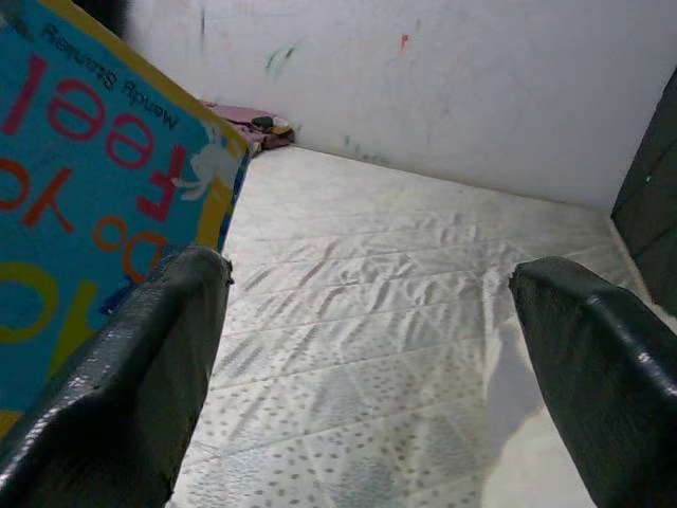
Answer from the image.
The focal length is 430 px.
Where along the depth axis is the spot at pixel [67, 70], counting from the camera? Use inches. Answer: 7.6 inches.
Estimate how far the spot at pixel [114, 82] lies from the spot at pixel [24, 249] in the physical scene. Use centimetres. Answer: 9.1 centimetres.
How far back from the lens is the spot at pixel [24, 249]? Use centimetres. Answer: 17.6 centimetres.
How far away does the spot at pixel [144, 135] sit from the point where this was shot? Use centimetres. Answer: 22.2 centimetres.
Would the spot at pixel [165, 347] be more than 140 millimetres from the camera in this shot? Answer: No.
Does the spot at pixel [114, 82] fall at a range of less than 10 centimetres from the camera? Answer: No.
